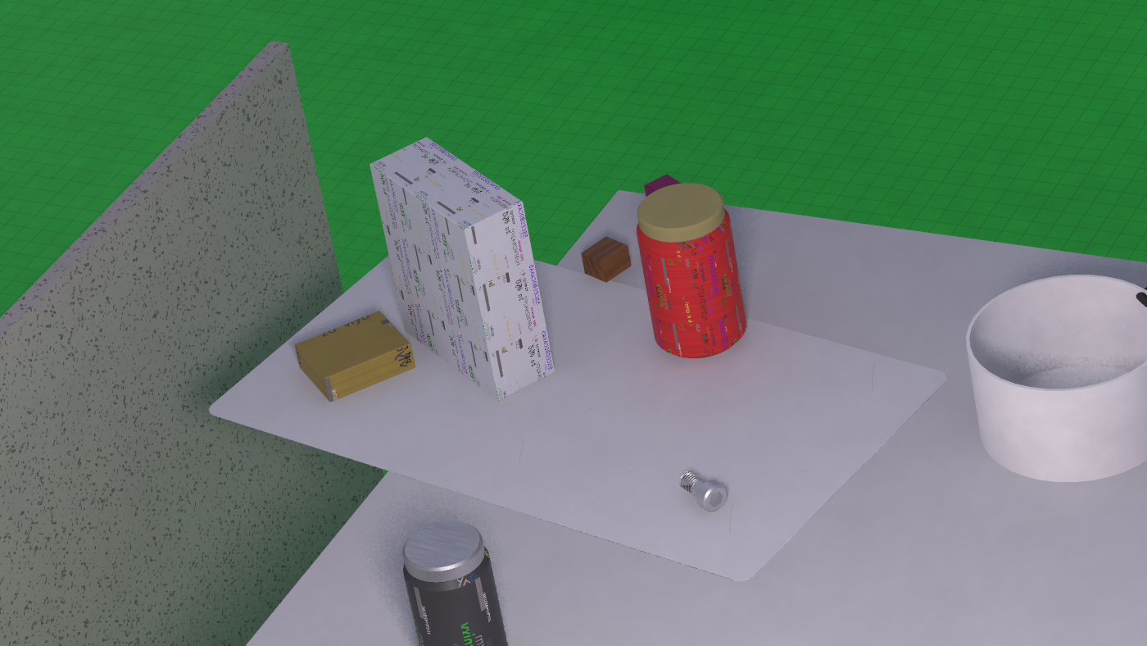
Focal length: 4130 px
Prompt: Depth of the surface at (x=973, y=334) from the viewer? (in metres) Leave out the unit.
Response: 3.48

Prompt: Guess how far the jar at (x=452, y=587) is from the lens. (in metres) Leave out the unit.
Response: 3.26

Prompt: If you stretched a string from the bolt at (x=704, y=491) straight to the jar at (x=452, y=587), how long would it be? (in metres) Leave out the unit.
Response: 0.29

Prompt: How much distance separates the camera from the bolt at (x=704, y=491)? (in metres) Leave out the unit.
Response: 3.46

